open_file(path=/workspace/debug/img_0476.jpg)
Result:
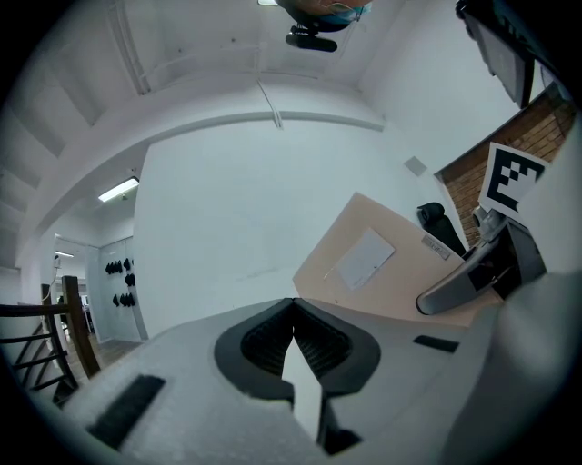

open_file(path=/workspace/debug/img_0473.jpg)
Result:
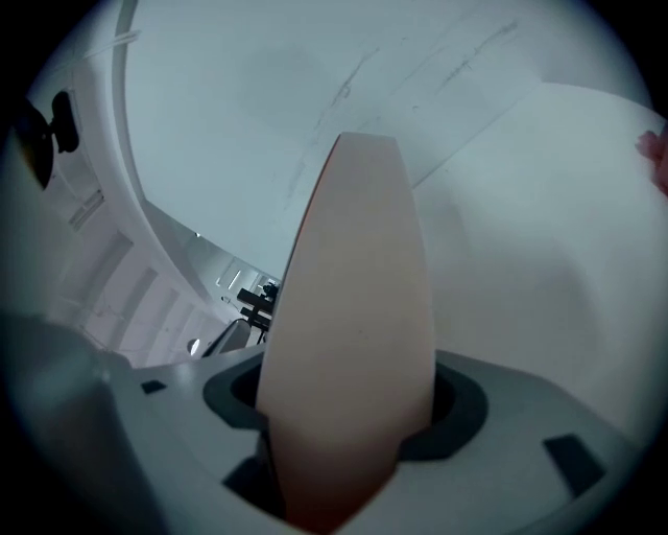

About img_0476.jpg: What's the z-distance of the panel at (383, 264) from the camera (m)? 0.172
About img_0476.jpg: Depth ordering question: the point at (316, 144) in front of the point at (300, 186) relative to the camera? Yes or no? No.
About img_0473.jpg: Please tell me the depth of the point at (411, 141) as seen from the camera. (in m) 0.291
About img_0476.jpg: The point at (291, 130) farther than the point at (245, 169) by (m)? 0.168
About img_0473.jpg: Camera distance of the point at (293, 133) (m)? 0.333
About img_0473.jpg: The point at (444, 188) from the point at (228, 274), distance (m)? 5.461
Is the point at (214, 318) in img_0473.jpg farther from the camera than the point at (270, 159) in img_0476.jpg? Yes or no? Yes.
